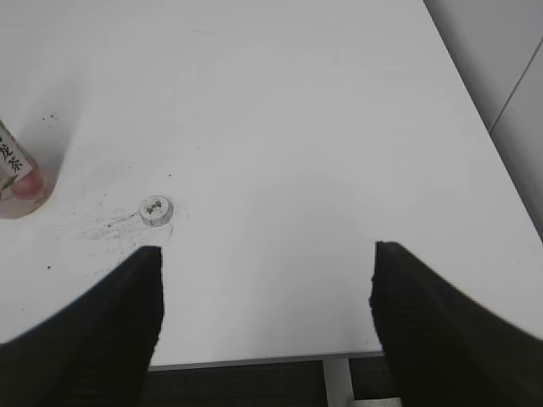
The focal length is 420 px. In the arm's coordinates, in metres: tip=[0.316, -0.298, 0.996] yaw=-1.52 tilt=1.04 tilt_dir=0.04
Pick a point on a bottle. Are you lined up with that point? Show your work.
Bottle: pixel (23, 195)
Spot straight below the gripper: (261, 402)
Offset right in the image ≈ -0.221 m
Offset up in the image ≈ 0.176 m
Image right, in the arm's axes = (cos(yaw), sin(yaw)) = (cos(-1.52), sin(-1.52)) = (0.051, -0.999)
Image up, in the arm's axes = (-sin(yaw), cos(yaw)) = (0.999, 0.051)
Move = offset right × image right + offset up × image up = -0.221 × (0.051, -0.999) + 0.176 × (0.999, 0.051) = (0.165, 0.230) m
Target = tip + move = (0.316, -0.298) + (0.165, 0.230) = (0.481, -0.068) m
Length of the move = √(0.165² + 0.230²) = 0.283 m
Lined up (within 0.02 m)? 0.283 ≥ 0.02, so no
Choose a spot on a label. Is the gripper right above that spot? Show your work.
Label: pixel (15, 165)
Spot straight below the gripper: (261, 402)
Offset right in the image ≈ -0.219 m
Offset up in the image ≈ 0.188 m
Image right, in the arm's axes = (cos(yaw), sin(yaw)) = (cos(-1.52), sin(-1.52)) = (0.051, -0.999)
Image up, in the arm's axes = (-sin(yaw), cos(yaw)) = (0.999, 0.051)
Move = offset right × image right + offset up × image up = -0.219 × (0.051, -0.999) + 0.188 × (0.999, 0.051) = (0.177, 0.228) m
Target = tip + move = (0.316, -0.298) + (0.177, 0.228) = (0.493, -0.070) m
Length of the move = √(0.177² + 0.228²) = 0.289 m
Lined up (within 0.02 m)? 0.289 ≥ 0.02, so no
